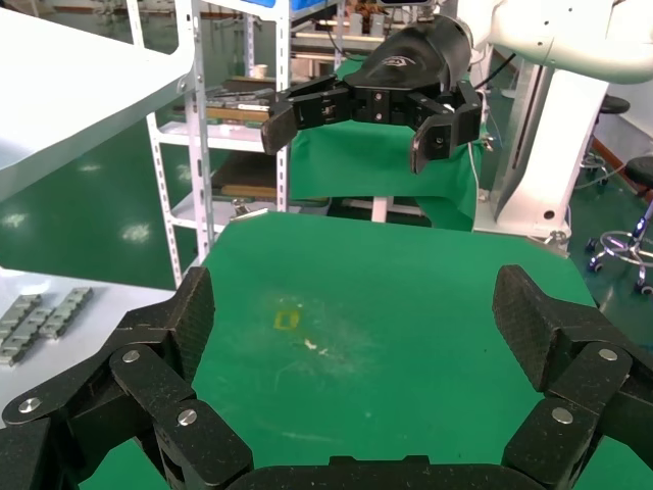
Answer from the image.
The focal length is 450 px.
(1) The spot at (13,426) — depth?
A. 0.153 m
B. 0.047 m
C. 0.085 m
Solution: C
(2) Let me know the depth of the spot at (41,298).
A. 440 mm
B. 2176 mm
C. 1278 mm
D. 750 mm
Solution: D
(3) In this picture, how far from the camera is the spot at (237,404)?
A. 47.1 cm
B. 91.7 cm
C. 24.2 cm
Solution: A
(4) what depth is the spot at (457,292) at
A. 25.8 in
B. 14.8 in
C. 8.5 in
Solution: A
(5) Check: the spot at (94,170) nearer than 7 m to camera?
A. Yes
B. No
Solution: A
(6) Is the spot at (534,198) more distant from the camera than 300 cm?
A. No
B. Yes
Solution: A
